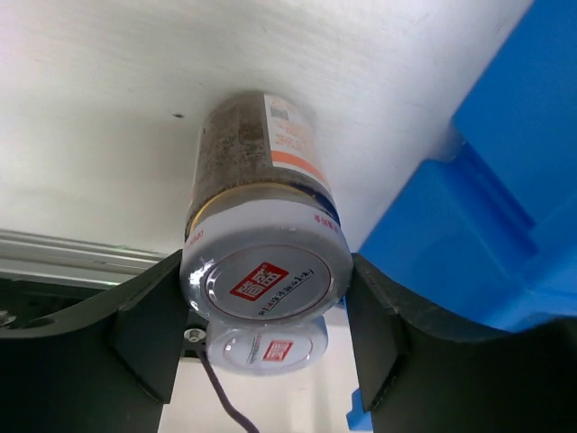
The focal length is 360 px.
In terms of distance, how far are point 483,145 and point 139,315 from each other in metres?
0.170

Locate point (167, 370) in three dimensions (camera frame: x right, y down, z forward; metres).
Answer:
(-0.037, 0.049, 0.114)

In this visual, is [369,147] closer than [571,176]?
No

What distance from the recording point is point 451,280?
0.561ft

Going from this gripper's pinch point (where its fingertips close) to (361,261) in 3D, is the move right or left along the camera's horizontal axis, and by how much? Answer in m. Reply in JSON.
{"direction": "right", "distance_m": 0.034}

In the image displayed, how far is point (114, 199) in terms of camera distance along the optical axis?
22.0 cm

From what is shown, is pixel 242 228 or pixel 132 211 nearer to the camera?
pixel 242 228

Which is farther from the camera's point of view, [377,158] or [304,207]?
[377,158]

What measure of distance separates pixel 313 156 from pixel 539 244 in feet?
0.301

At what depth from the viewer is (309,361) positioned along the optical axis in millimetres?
181

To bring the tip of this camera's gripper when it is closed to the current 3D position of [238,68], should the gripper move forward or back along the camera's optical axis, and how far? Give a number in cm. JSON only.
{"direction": "forward", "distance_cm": 2.2}

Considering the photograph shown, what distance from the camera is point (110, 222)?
23.3cm

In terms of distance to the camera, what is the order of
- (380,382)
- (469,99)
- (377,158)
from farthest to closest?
(377,158) > (469,99) > (380,382)

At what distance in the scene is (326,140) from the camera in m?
0.204

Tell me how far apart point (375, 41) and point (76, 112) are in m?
0.153

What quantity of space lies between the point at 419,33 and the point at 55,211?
0.762ft

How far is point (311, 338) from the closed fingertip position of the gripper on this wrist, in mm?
47

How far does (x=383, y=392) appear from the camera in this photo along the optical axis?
0.090m

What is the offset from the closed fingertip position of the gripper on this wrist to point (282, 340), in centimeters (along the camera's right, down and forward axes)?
(0.6, 4.0, 1.6)

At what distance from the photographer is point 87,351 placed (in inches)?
2.74

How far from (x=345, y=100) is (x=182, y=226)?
5.25 inches

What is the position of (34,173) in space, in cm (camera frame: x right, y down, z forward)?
(-14.3, -2.7, 20.2)

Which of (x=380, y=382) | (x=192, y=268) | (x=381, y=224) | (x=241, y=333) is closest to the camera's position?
(x=380, y=382)

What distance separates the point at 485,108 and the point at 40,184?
0.821 ft

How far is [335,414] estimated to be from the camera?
0.520m

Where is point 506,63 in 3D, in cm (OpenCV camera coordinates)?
(10.9, -7.6, 17.0)

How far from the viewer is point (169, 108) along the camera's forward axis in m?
0.182
